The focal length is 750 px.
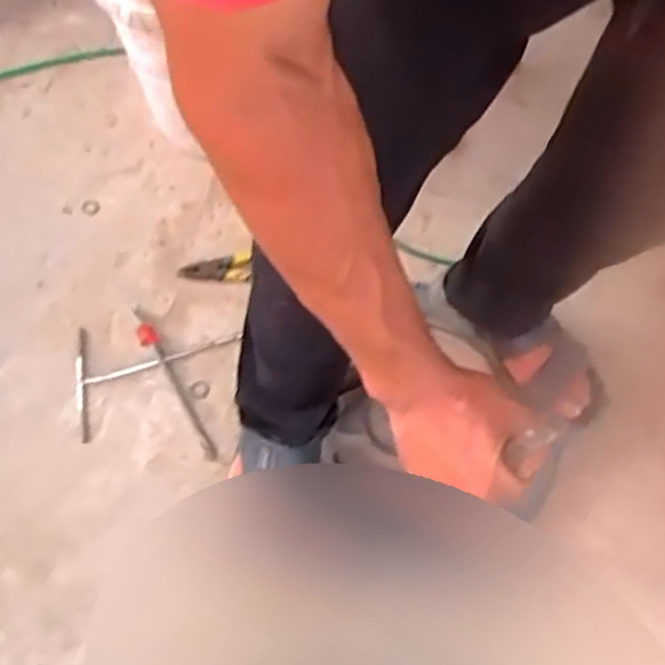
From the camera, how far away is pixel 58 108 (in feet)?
4.45

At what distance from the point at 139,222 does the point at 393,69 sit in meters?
0.76

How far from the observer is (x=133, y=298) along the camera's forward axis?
117.6 centimetres

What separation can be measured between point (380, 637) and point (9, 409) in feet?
2.08

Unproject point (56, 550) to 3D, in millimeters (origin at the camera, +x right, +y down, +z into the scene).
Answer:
(-379, 299, 1024)

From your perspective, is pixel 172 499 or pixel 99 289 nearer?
pixel 172 499

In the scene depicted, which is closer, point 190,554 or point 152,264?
point 190,554

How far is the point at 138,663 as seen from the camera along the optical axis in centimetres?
96.6

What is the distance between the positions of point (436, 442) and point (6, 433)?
81.0 cm

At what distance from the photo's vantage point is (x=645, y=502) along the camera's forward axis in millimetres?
1069

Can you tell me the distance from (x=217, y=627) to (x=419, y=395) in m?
0.67

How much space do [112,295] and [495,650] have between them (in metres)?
0.77

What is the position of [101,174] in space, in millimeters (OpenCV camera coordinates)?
(-402, -276, 1295)

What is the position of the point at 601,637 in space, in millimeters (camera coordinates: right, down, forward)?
(346, 394, 977)

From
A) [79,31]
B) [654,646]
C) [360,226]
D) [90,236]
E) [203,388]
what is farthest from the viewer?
[79,31]

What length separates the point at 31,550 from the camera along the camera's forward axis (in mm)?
1026

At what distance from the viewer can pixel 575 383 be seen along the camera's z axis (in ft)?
3.20

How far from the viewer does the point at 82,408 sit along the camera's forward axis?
43.56 inches

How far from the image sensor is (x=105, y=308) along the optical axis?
46.35 inches

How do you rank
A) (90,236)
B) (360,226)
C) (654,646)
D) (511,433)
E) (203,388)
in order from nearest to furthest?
(360,226)
(511,433)
(654,646)
(203,388)
(90,236)

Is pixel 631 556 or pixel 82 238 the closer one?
pixel 631 556

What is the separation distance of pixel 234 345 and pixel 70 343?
0.26 m

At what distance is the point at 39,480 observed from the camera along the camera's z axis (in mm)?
1069
